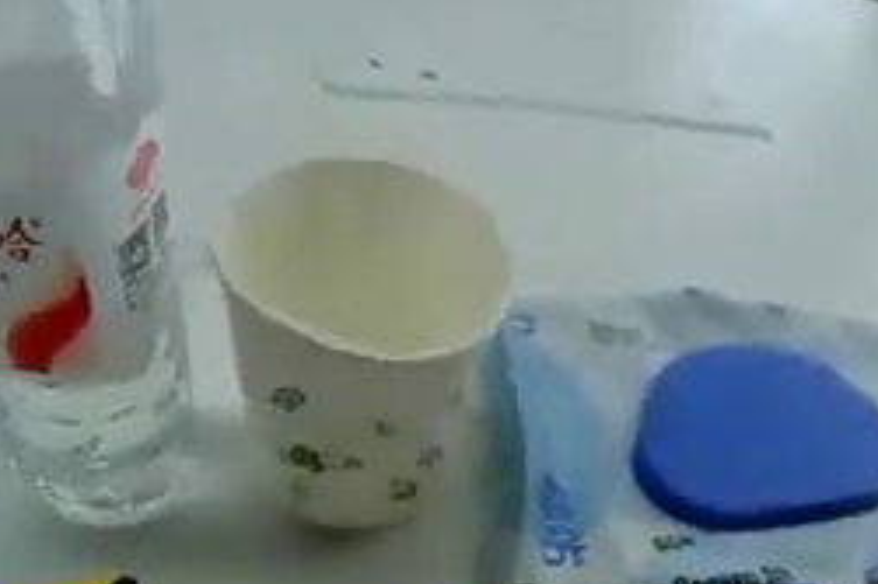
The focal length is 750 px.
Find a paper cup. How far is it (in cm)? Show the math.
Location: (362, 271)
Edges: (363, 162), (363, 526)
Size in the image = 526 - 162 = 364 px
Actual size ~ 9.5 cm
Depth = focal length * actual size / size in the image = 750 * 9.5 / 364 = 19.6 cm
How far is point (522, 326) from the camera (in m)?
0.24
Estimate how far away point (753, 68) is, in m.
0.59
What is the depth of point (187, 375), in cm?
18.2
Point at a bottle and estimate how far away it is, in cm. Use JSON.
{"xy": [29, 89], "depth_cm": 10.4}
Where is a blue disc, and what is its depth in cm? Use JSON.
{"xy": [760, 438], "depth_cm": 23.5}
